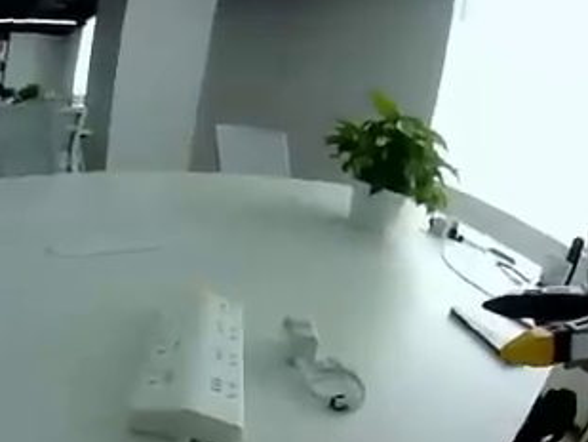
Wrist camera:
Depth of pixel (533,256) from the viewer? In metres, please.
1.95
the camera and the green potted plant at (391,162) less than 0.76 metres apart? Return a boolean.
false
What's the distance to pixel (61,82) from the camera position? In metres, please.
5.10
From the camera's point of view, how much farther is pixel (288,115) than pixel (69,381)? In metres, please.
3.02
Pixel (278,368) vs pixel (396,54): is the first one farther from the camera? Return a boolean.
false
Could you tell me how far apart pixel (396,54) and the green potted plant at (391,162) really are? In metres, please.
1.96
